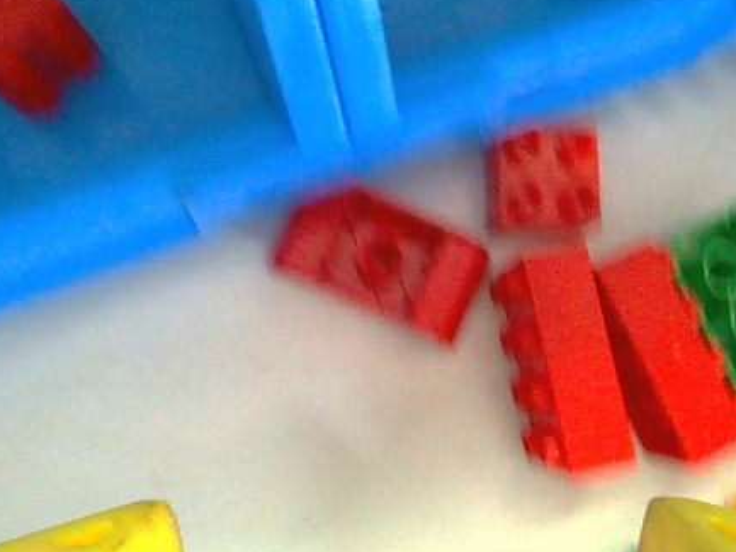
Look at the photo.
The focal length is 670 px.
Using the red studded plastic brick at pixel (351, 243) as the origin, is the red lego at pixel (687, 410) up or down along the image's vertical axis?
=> down
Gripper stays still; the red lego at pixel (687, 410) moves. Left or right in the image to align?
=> left
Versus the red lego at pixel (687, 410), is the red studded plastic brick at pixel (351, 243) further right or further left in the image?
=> left
